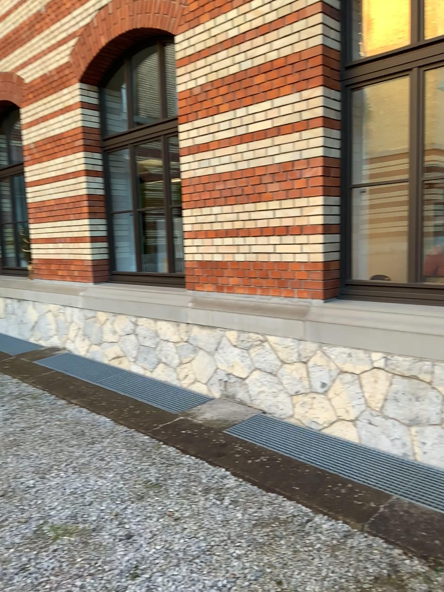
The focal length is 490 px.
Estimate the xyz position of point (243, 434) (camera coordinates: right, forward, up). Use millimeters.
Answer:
(161, 3615, -1073)

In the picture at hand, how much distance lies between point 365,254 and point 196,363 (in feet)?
5.99

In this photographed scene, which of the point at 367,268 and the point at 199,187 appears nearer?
the point at 367,268

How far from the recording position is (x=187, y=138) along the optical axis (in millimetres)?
4559

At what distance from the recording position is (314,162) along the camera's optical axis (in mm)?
3656

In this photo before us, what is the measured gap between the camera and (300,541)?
94.8 inches

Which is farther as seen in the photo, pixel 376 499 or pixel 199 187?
pixel 199 187

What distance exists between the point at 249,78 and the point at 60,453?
3.21m

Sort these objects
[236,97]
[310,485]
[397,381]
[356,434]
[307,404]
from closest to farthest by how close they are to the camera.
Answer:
[310,485], [397,381], [356,434], [307,404], [236,97]

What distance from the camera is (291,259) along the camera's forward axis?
389 cm

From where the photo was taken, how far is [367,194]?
4152 mm

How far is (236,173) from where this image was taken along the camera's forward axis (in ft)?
13.7

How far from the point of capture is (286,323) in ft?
12.7

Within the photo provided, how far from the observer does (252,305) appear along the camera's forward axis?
4156 mm

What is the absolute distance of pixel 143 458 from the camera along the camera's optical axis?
131 inches

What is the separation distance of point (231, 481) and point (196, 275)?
2140mm

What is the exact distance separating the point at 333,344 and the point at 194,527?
64.1 inches

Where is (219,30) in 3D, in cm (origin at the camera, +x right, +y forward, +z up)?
(-1, 416, 221)

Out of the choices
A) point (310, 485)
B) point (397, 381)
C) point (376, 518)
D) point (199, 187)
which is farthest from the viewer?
point (199, 187)

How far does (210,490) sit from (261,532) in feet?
1.61

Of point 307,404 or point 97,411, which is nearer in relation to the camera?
point 307,404

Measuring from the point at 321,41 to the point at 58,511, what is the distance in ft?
11.6

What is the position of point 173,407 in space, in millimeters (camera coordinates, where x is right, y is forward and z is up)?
(-413, 4242, -1019)
